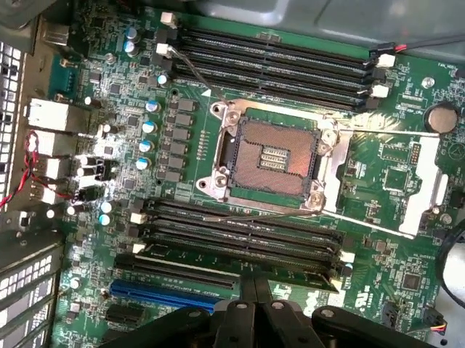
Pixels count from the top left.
Before I go further, how long is the open CPU socket? Give it in inches.
5.5 inches.

Grasp planning: width of the open CPU socket? Give it in inches.
2.9 inches.

Determine the distance from the open CPU socket at (272, 155) to the ram at (298, 273). Give it in inches.
3.5 inches.

For this image, determine the depth of the open CPU socket. Give it in inches.
8.3 inches.

